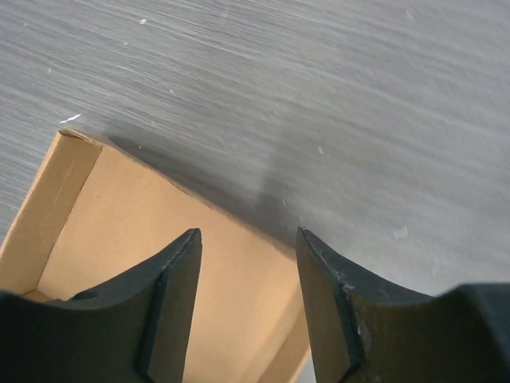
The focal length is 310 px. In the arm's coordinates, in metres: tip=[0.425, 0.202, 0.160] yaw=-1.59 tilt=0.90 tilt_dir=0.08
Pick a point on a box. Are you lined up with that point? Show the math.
Box: pixel (100, 211)
Where the gripper would land if it went straight down: (268, 217)
Offset right in the image: about -0.172 m
Offset up in the image: about 0.005 m
Image right, in the arm's axes = (cos(yaw), sin(yaw)) = (cos(-1.59), sin(-1.59)) = (-0.019, -1.000)
Image up, in the arm's axes = (-sin(yaw), cos(yaw)) = (1.000, -0.019)
Move = offset right * image right + offset up * image up = -0.172 * (-0.019, -1.000) + 0.005 * (1.000, -0.019) = (0.008, 0.172) m
New position = tip + move = (0.425, 0.202) + (0.008, 0.172) = (0.433, 0.374) m
Length of the move = sqrt(0.008^2 + 0.172^2) = 0.172 m
Lined up (within 0.02 m)? 0.172 >= 0.02, so no
